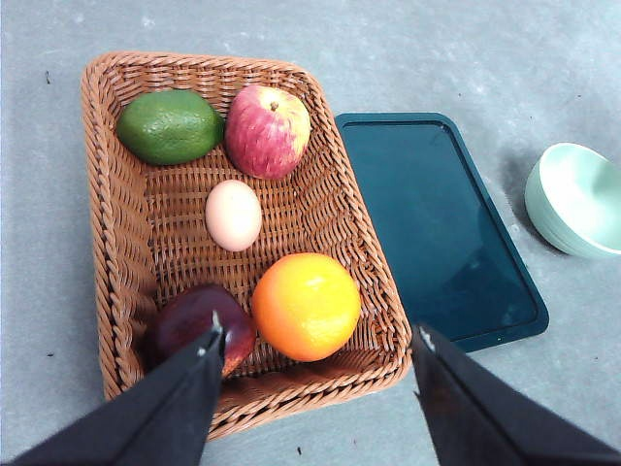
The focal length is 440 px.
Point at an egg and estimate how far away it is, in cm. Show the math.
Position in the image: (234, 206)
Opposite edges: (233, 180), (233, 250)
Span in the image = 250 - 180 = 70 px
Actual span: about 5.7 cm
Depth = focal length * actual span / span in the image = 440 * 5.7 / 70 = 35.8 cm
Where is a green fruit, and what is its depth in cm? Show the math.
Position in the image: (169, 126)
Opposite edges: (118, 134), (222, 119)
Span in the image = sqrt((222 - 118)^2 + (134 - 119)^2) = 105 px
Actual span: about 8.2 cm
Depth = focal length * actual span / span in the image = 440 * 8.2 / 105 = 34.4 cm
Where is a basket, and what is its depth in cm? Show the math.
Position in the image: (153, 248)
Opposite edges: (93, 249), (373, 230)
Span in the image = sqrt((373 - 93)^2 + (249 - 230)^2) = 281 px
Actual span: about 19.7 cm
Depth = focal length * actual span / span in the image = 440 * 19.7 / 281 = 30.8 cm
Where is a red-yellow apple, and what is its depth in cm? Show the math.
Position in the image: (268, 120)
Opposite edges: (258, 177), (276, 88)
Span in the image = sqrt((276 - 258)^2 + (177 - 88)^2) = 91 px
Actual span: about 7.5 cm
Depth = focal length * actual span / span in the image = 440 * 7.5 / 91 = 36.3 cm
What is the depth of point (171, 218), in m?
0.358
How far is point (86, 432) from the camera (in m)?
0.075
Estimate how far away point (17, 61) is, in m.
0.400
